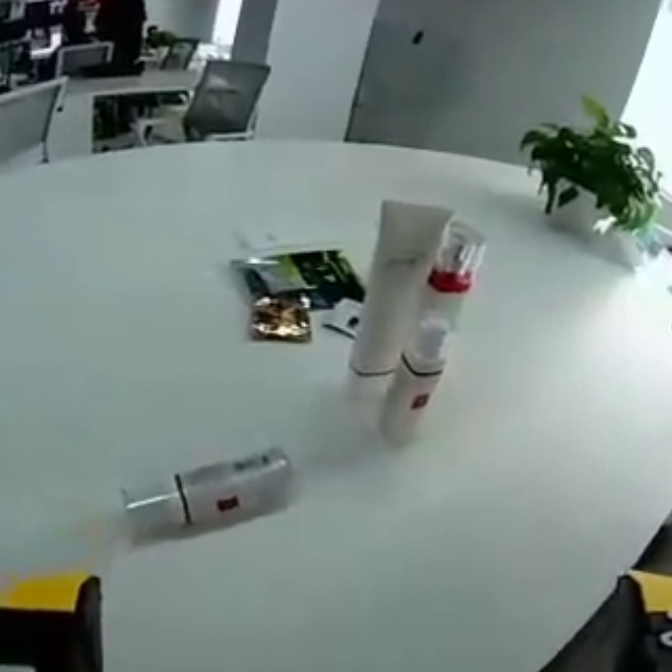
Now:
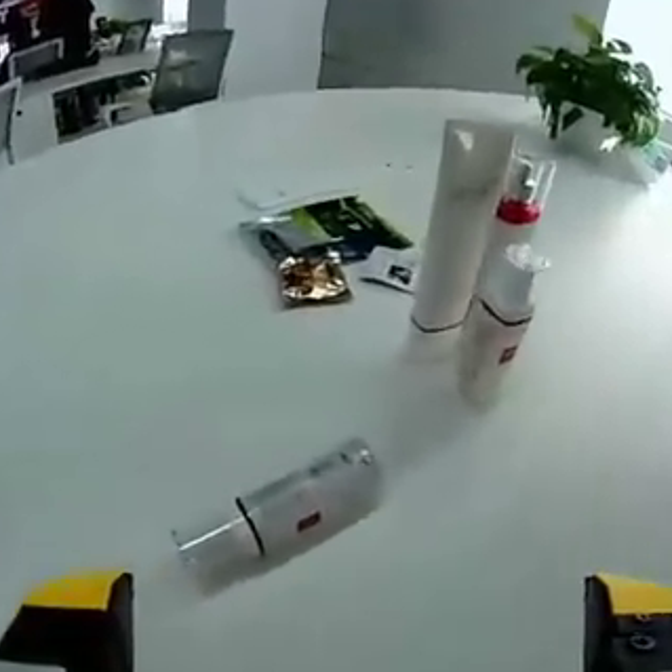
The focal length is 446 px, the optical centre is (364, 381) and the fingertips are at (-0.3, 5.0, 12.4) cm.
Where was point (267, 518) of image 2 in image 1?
[196, 495]
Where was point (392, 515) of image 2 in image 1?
[300, 514]
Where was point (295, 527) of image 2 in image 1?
[216, 506]
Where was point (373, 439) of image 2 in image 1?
[293, 451]
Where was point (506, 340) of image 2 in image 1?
[418, 388]
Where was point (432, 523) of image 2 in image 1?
[330, 526]
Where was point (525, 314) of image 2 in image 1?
[434, 368]
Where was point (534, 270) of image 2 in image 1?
[441, 331]
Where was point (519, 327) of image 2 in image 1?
[429, 378]
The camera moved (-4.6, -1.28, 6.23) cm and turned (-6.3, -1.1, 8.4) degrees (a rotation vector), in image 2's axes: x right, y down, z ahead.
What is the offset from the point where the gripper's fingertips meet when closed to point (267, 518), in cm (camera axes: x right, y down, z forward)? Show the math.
In image 1: (196, 495)
Lens distortion: too large to triangulate
Estimated depth ≈ 22.2 cm
Right of the camera ≈ -5.0 cm
Down from the camera ≈ 7.1 cm
Offset = (right, down, depth) − fingertips = (-5.0, 7.1, 22.2) − (-0.3, 5.0, 12.4) = (-4.7, 2.1, 9.8) cm
Between the fingers? no
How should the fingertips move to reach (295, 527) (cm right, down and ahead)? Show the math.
In image 1: (216, 506)
Lens distortion: too large to triangulate
Estimated depth ≈ 23.1 cm
Right of the camera ≈ -3.7 cm
Down from the camera ≈ 7.9 cm
Offset = (right, down, depth) − fingertips = (-3.7, 7.9, 23.1) − (-0.3, 5.0, 12.4) = (-3.4, 2.9, 10.7) cm
Between the fingers? no
